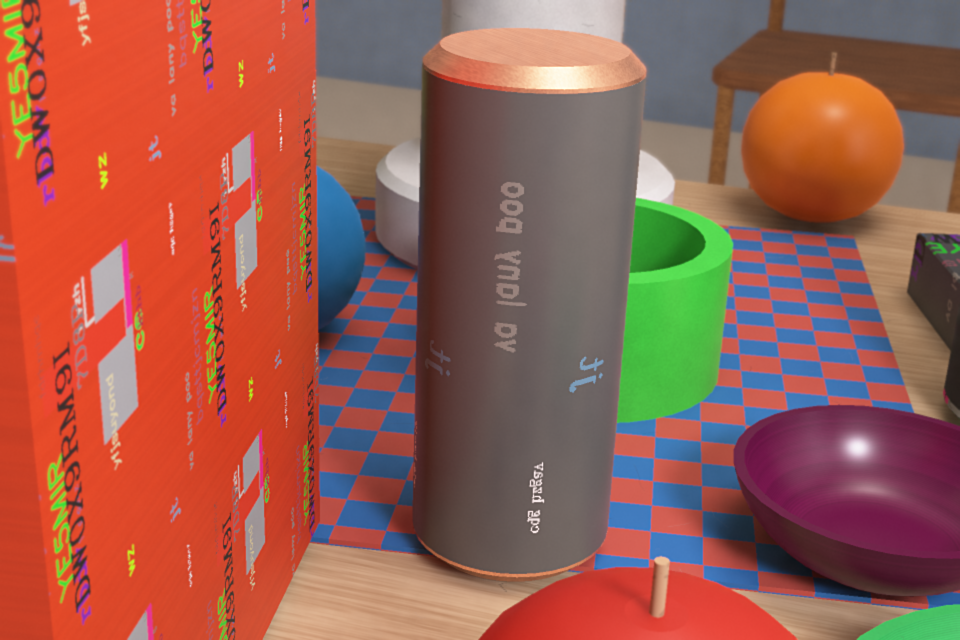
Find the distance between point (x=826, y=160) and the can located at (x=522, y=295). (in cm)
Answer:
Just about 32.1 centimetres.
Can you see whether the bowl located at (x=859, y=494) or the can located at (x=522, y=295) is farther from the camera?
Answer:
The bowl is further.
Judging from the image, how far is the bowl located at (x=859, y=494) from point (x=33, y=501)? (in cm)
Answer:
Estimated: 26.3 centimetres.
